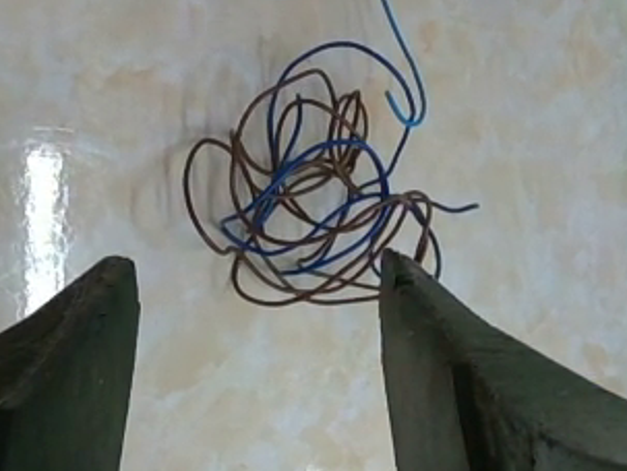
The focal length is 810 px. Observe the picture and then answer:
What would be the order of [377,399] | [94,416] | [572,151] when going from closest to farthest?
[94,416], [377,399], [572,151]

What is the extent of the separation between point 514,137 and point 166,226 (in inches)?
8.03

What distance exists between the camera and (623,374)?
19.10 inches

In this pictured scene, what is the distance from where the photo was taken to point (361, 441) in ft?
1.125

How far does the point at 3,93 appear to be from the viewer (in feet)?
0.765

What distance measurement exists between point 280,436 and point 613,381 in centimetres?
24.5

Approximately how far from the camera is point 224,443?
296 millimetres

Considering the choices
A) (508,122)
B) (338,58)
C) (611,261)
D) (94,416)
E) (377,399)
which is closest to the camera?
(94,416)

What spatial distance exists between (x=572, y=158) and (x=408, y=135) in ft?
0.429

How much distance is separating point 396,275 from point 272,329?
0.178 m

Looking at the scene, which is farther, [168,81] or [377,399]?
[377,399]

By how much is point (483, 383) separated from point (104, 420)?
57 mm

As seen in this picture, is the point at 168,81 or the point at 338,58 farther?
the point at 338,58

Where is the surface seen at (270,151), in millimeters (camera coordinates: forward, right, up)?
(303, -17, 32)

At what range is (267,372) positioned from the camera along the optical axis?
0.308m

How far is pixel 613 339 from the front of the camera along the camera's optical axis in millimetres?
477

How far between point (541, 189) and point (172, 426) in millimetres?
235

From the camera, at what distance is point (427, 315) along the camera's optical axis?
0.371 ft

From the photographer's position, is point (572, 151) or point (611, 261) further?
point (611, 261)

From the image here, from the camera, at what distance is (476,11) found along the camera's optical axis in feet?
1.256

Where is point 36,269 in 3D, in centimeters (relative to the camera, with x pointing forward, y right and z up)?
(24.4, -8.5, -1.0)

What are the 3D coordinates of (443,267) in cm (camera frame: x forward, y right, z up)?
(37.2, 5.8, -1.4)

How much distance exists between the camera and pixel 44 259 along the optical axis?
0.806 feet
